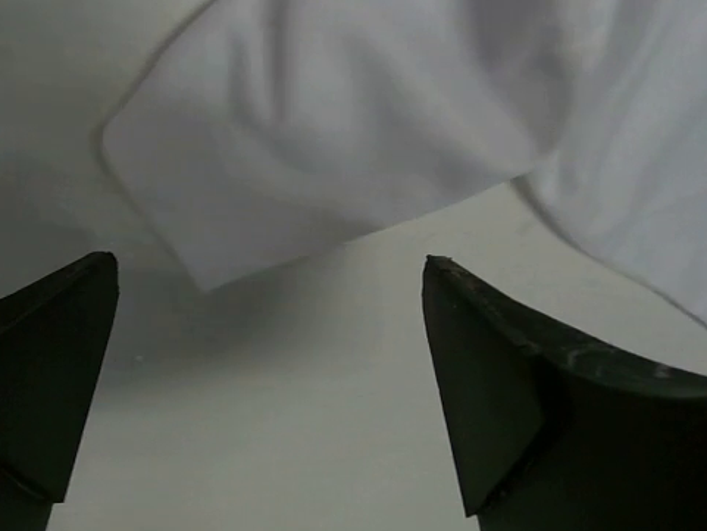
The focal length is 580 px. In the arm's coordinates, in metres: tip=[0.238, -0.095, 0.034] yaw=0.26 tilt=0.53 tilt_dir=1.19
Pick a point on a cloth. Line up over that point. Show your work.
Cloth: pixel (476, 16)
Spot straight below the gripper: (240, 221)
Offset right in the picture ≈ 0.070 m
Offset up in the picture ≈ 0.056 m
Picture right, in the arm's axes = (cos(yaw), sin(yaw)) = (cos(0.26), sin(0.26)) = (0.966, 0.257)
Picture up, in the arm's axes = (-sin(yaw), cos(yaw)) = (-0.257, 0.966)
Move = offset right * picture right + offset up * picture up = 0.070 * (0.966, 0.257) + 0.056 * (-0.257, 0.966) = (0.053, 0.072) m
New position = tip + move = (0.238, -0.095) + (0.053, 0.072) = (0.291, -0.023) m
Distance to move = sqrt(0.053^2 + 0.072^2) = 0.089 m
Lined up already (within 0.02 m)? 0.089 >= 0.02, so no
